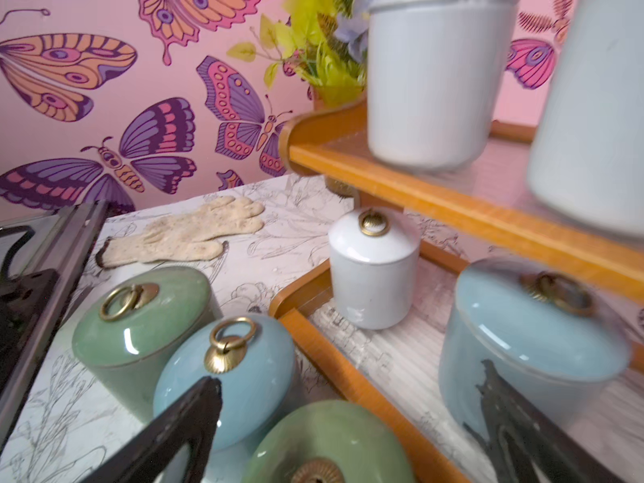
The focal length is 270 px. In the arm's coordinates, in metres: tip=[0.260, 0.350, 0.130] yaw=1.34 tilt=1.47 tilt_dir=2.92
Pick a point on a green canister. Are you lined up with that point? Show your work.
Green canister: at (332, 434)
Going straight down, the gripper lands at: (353, 451)
Gap right in the image ≈ -0.009 m
Gap up in the image ≈ 0.004 m
Image right, in the arm's axes = (cos(yaw), sin(yaw)) = (cos(1.34), sin(1.34)) = (0.229, 0.973)
Image up, in the arm's axes = (-sin(yaw), cos(yaw)) = (-0.973, 0.229)
Move = gap right × image right + gap up × image up = -0.009 × (0.229, 0.973) + 0.004 × (-0.973, 0.229) = (-0.006, -0.008) m
New position = tip + move = (0.260, 0.350) + (-0.006, -0.008) = (0.254, 0.342) m
Length of the move = √((-0.006)² + (-0.008)²) = 0.010 m
Lined up (within 0.02 m)? 0.010 < 0.02, so yes
